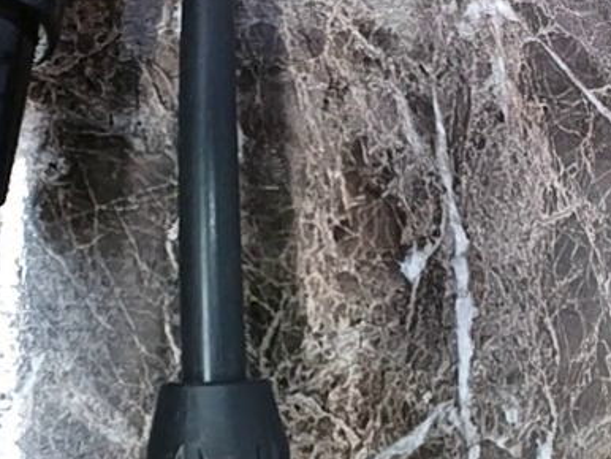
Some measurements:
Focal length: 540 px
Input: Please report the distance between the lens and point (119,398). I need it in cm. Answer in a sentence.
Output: Point (119,398) sits about 11.9 cm away.
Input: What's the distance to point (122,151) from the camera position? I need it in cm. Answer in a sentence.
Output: Its depth is about 12.7 cm.
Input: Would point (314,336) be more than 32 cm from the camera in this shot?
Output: no
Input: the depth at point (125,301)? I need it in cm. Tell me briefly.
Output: Around 12.3 cm.
